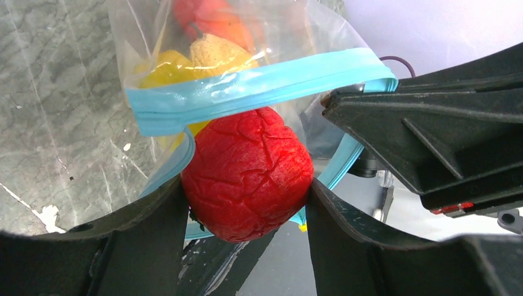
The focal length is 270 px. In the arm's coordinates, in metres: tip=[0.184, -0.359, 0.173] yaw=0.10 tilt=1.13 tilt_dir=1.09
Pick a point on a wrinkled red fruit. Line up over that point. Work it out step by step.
Wrinkled red fruit: at (247, 175)
Where the gripper would land: (129, 163)
Gap right in the image ≈ -0.026 m (measured parallel to the ground, though from here the point appears right of the landing spot)
Gap up in the image ≈ 0.008 m (measured parallel to the ground, though from here the point appears below the landing spot)
Image right, in the arm's axes = (cos(yaw), sin(yaw)) = (cos(0.10), sin(0.10)) = (0.995, 0.100)
Image up, in the arm's axes = (-sin(yaw), cos(yaw)) = (-0.100, 0.995)
Move = gap right × image right + gap up × image up = -0.026 × (0.995, 0.100) + 0.008 × (-0.100, 0.995) = (-0.027, 0.005) m
New position = tip + move = (0.184, -0.359) + (-0.027, 0.005) = (0.157, -0.354) m
Length of the move = √((-0.027)² + 0.005²) = 0.027 m
Lined up to begin with (within 0.02 m)? 0.027 ≥ 0.02, so no
